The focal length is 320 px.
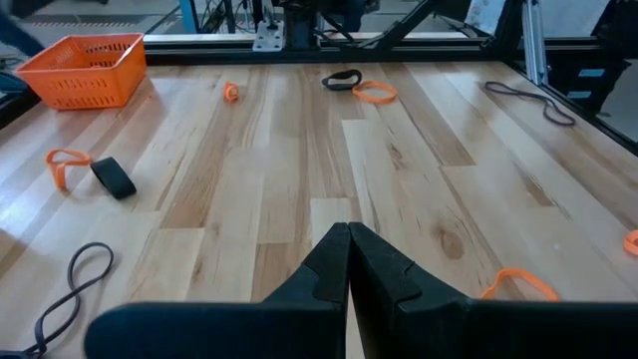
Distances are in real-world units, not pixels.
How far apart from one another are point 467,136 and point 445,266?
0.20 metres

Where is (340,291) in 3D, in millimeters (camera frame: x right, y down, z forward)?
(4, 21, 62)

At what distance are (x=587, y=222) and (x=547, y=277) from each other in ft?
0.28

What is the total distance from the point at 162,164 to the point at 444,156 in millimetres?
297

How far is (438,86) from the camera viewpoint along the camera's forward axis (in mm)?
487

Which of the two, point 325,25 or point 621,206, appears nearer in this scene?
point 621,206

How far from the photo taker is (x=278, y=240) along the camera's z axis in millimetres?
256

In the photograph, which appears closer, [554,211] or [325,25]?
[554,211]

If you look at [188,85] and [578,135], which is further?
[188,85]

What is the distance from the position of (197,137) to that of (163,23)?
13.445 feet

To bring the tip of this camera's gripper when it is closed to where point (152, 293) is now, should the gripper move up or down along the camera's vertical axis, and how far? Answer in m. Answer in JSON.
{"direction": "down", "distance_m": 0.057}

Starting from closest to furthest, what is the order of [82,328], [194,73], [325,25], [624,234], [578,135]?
1. [82,328]
2. [624,234]
3. [578,135]
4. [194,73]
5. [325,25]

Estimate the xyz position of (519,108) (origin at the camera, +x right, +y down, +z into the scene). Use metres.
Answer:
(0.271, -0.101, 0.437)

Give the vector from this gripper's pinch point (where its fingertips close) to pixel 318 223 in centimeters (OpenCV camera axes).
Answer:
(-1.2, 1.6, 16.1)

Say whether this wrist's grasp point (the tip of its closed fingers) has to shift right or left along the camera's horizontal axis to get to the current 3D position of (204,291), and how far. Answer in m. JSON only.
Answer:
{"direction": "left", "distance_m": 0.090}

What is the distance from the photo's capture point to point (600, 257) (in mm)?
245

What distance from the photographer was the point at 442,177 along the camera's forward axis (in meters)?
0.32

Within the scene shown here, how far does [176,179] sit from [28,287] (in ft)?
0.44

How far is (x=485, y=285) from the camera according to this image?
22.6 centimetres

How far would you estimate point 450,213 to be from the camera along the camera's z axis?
0.921 ft

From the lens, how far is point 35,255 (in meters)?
0.24

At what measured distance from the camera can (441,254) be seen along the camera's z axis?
0.810 feet

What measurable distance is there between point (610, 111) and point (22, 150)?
3.163 ft

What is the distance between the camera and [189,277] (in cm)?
23.0

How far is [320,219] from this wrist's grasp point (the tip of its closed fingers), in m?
0.17

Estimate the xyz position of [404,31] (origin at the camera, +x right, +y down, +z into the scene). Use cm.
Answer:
(14.0, -25.4, 54.1)

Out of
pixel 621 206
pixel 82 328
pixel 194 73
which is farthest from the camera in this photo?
pixel 194 73
